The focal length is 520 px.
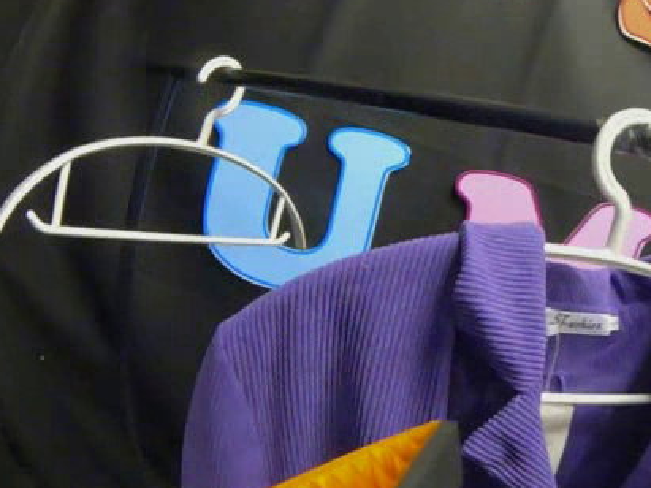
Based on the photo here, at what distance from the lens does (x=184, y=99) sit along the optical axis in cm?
84.5

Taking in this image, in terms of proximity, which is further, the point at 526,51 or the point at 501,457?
the point at 526,51

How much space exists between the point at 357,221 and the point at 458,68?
0.326 meters

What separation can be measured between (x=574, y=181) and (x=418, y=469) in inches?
29.90

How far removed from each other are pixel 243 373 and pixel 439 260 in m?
0.118

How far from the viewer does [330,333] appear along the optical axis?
24.7 cm

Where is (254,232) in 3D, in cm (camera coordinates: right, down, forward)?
(-12.1, -1.9, 84.7)

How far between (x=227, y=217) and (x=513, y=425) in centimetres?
69.8

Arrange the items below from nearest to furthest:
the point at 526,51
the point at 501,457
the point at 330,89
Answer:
the point at 501,457
the point at 330,89
the point at 526,51

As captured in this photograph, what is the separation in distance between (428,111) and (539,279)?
15.8 centimetres

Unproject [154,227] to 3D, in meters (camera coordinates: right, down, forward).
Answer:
(-0.315, -0.023, 0.880)

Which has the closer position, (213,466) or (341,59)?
(213,466)

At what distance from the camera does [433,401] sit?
9.40 inches

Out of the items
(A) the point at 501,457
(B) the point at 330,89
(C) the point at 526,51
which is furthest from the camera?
(C) the point at 526,51

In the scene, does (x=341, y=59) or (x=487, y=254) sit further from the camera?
(x=341, y=59)

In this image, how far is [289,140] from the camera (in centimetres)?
80.8

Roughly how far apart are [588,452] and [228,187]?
0.710m

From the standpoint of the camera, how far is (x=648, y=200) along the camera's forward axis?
71.3 cm

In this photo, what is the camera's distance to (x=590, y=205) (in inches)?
29.63

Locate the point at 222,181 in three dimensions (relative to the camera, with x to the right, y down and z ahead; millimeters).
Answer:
(-180, -110, 849)

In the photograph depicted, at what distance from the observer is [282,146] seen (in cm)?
81.1

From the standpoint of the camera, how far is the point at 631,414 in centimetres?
25.6

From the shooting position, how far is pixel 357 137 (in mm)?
802
